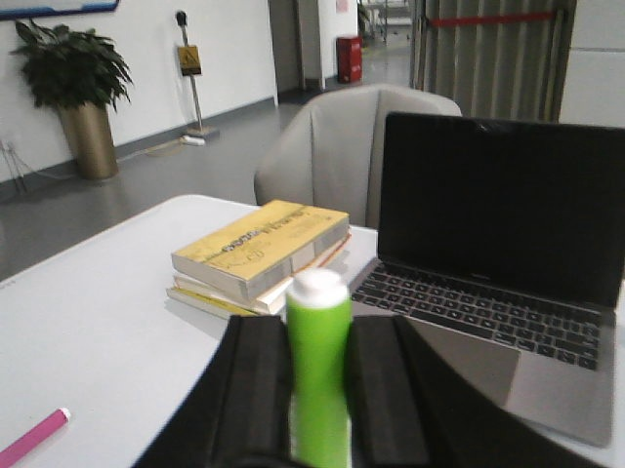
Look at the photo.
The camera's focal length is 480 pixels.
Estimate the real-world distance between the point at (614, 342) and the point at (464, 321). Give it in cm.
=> around 15.0 centimeters
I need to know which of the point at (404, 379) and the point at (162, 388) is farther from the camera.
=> the point at (162, 388)
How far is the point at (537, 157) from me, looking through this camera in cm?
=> around 55.3 centimeters
